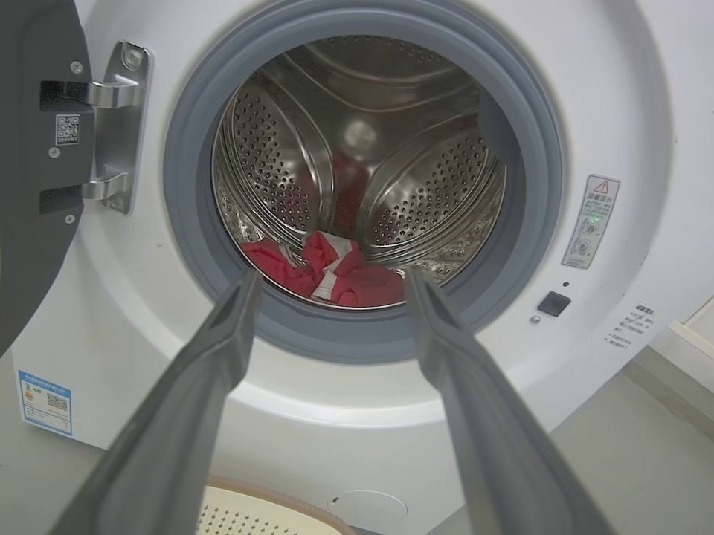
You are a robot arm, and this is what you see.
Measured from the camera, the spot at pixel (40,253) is 0.260 m away.
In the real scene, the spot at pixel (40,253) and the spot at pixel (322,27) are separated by 0.268 m, point to point.
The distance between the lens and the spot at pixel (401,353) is 0.401 m.
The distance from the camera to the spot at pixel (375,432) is 0.442 m.
